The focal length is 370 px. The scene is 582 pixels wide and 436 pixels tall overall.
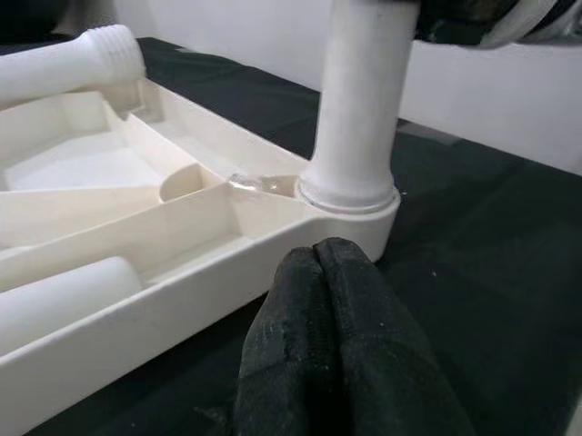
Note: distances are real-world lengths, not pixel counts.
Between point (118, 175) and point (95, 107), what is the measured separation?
103mm

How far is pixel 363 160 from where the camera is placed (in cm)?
19.1

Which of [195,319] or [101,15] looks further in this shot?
[101,15]

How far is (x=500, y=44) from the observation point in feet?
0.541

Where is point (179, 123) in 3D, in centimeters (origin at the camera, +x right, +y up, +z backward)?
(-11.5, 9.8, -37.2)

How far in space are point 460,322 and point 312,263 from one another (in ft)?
0.476

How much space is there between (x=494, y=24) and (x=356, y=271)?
14.2cm

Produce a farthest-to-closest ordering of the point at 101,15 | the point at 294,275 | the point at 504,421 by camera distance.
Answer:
the point at 101,15, the point at 504,421, the point at 294,275

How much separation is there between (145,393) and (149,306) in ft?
0.133

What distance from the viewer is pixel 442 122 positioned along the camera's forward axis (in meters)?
0.408

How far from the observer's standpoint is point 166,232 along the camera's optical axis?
0.205 metres

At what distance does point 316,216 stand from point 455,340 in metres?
0.092

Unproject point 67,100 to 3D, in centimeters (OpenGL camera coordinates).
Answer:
(-20.7, 11.1, -33.7)

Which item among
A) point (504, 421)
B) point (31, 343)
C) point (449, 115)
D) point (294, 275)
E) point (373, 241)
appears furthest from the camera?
point (449, 115)

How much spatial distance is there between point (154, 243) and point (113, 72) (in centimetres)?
24.4

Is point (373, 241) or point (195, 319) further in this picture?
point (373, 241)

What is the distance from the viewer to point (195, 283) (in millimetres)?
159

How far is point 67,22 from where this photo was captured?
0.905 metres

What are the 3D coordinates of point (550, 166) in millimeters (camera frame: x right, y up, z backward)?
(246, 53, -354)

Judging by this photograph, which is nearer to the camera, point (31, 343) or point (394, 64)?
point (31, 343)

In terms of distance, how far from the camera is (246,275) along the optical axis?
177 millimetres

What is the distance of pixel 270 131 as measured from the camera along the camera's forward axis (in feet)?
1.247

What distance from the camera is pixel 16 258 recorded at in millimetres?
165
